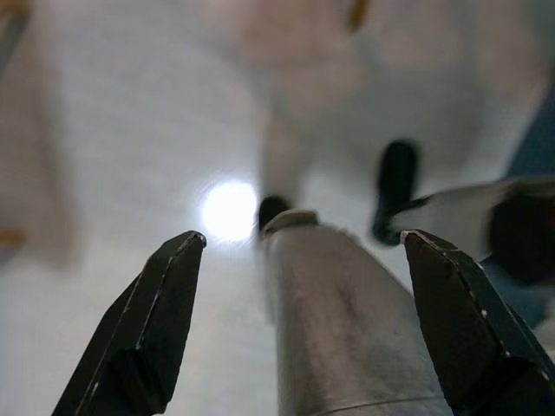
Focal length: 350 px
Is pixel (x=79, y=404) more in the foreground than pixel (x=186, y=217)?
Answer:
yes
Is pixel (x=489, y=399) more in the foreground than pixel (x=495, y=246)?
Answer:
yes
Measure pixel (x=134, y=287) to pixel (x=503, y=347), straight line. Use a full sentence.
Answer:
Pixel (x=134, y=287) and pixel (x=503, y=347) sit about 7.6 cm from each other.
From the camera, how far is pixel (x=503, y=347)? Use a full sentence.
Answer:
Pixel (x=503, y=347) appears at a camera distance of 6.6 cm.
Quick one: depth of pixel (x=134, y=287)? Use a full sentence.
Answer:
The distance between the lens and pixel (x=134, y=287) is 7.8 cm.
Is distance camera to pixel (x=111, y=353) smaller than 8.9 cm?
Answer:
yes
